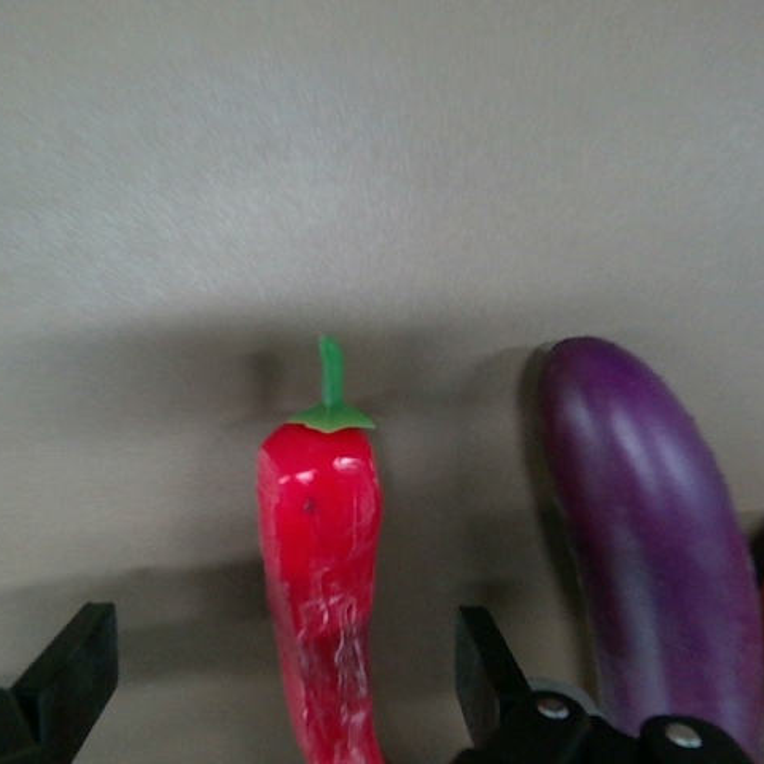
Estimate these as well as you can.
Are both of these false from the camera's view: 'the purple eggplant located at (659, 545) is right of the gripper' and 'the gripper is left of the purple eggplant located at (659, 545)'? no
If the purple eggplant located at (659, 545) is tapped gently on its left side as the camera sees it, so it shifts a bit, are the red chili pepper located at (319, 492) and the purple eggplant located at (659, 545) further apart or closer together afterwards? further apart
